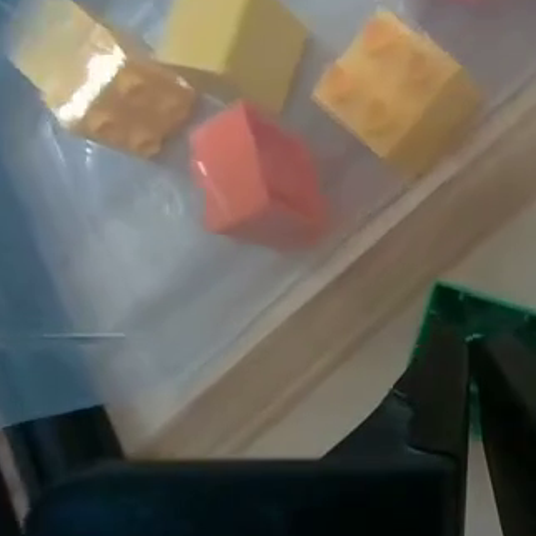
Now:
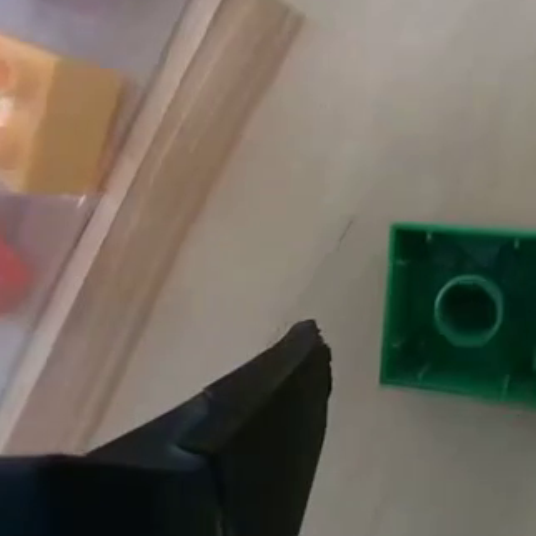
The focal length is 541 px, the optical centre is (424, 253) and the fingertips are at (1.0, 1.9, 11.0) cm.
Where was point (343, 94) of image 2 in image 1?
out of view
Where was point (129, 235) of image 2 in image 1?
[425, 226]
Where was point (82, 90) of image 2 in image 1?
[456, 96]
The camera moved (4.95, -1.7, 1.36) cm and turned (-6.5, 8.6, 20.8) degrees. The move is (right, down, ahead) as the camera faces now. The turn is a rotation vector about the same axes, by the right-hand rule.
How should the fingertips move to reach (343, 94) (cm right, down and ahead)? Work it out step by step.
Match in image 1: out of view, so can't triangulate
Depth ~ 12.6 cm
Right of the camera = (x - centre x) * depth / focal length = (343 - 424) * 12.6 / 541 = -1.9 cm
Down from the camera = (y - centre y) * depth / focal length = (94 - 253) * 12.6 / 541 = -3.7 cm
From the fingertips = (right, down, depth) - fingertips = (-1.9, -3.7, 12.6) - (1.0, 1.9, 11.0) = (-2.9, -5.6, 1.6) cm
Between the fingers? no
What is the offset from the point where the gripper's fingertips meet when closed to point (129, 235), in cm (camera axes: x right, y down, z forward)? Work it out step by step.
Match in image 1: (425, 226)
Lens distortion: small
Without the rotation = (425, 226) rotated by (6.5, -8.6, -20.8) degrees = (323, 181)
Parallax in x = 323 - 129 = 194 px
Pixels from centre = 323 - 424 = -101 px
Depth = (focal length * move right - pixels from centre * move ahead) / parallax = (541 * 4.95 - (-101) * 1.36) / 194 = (2677.95 - (-137.36)) / 194 = 2815.31 / 194 = 14.5 cm
Right of the camera = (x - centre x) * depth / focal length = (129 - 424) * 14.5 / 541 = -7.9 cm
Down from the camera = (y - centre y) * depth / focal length = (235 - 253) * 14.5 / 541 = -0.5 cm
From the fingertips = (right, down, depth) - fingertips = (-7.9, -0.5, 14.5) - (1.0, 1.9, 11.0) = (-8.9, -2.4, 3.5) cm
Between the fingers? no
